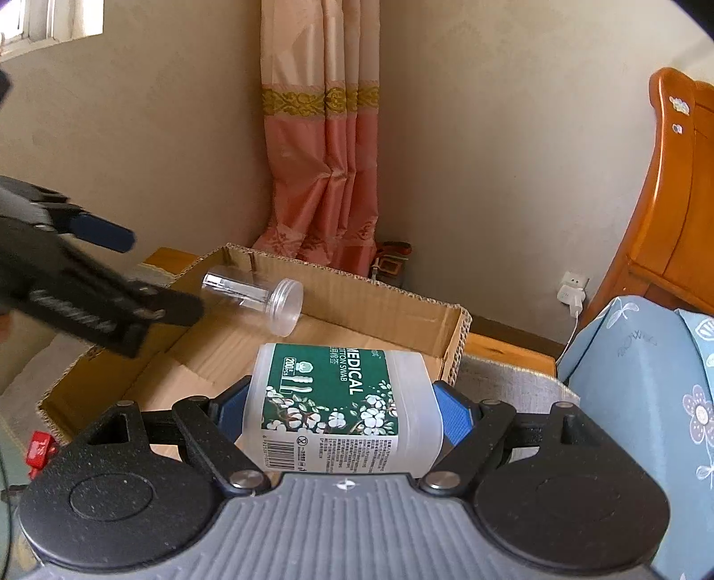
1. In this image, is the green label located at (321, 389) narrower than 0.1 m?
yes
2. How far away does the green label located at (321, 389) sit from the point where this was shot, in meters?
About 0.123 m from the camera.
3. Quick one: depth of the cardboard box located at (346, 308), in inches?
I'd estimate 12.3 in.
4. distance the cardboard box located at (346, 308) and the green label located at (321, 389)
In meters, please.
0.192 m or so.
